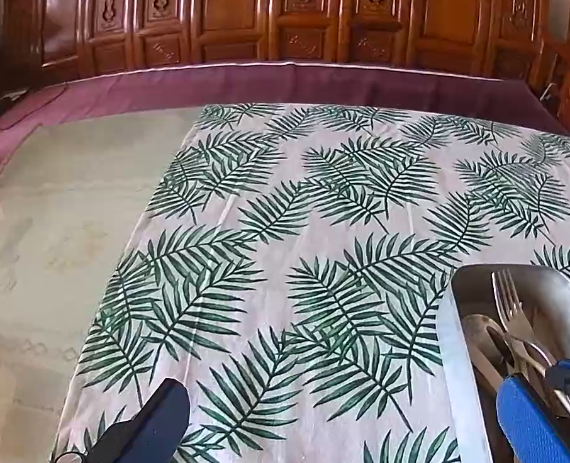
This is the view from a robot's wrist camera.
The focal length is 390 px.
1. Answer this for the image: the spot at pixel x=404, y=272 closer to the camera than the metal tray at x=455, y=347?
Nope
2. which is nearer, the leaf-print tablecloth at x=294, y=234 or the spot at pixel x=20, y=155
leaf-print tablecloth at x=294, y=234
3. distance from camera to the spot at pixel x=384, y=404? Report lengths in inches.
10.2
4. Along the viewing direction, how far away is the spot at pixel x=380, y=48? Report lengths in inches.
44.1
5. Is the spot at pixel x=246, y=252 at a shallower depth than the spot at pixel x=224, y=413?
Nope
